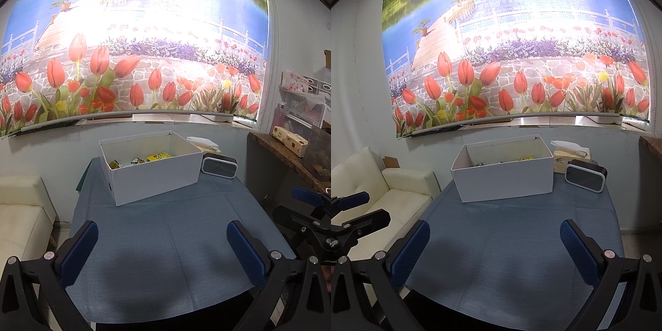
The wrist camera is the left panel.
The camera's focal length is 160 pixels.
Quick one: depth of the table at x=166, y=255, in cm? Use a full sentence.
The distance from the camera to the table at x=166, y=255 is 29.6 cm.
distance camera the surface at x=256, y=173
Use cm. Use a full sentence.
The estimated depth of the surface at x=256, y=173 from the camera is 102.7 cm.
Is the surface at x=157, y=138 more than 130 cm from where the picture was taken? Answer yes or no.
no
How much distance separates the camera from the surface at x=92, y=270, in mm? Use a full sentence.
Seen from the camera, the surface at x=92, y=270 lies at a depth of 240 mm.
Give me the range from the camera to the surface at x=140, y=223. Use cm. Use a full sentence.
In camera coordinates, the surface at x=140, y=223 has a depth of 36.7 cm.
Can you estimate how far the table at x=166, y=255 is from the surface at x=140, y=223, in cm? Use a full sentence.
In the real scene, the surface at x=140, y=223 and the table at x=166, y=255 are separated by 10.7 cm, point to point.
